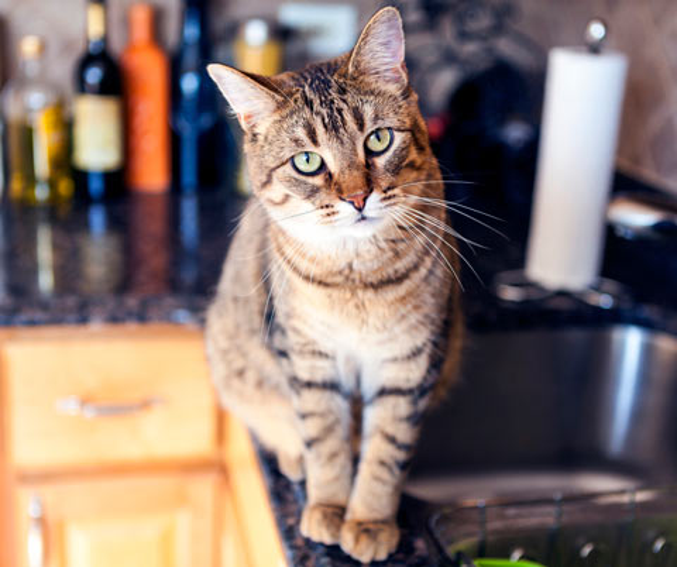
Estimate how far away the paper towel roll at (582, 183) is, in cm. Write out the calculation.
Endpoints: (588, 52), (562, 288)
Actual size ≈ 38.2 cm
Size in pixels = sqrt((588 - 562)^2 + (288 - 52)^2) = 237 px
Focal length ≈ 820 px
Depth = focal length * actual size / size in pixels = 820 * 38.2 / 237 = 132.2 cm
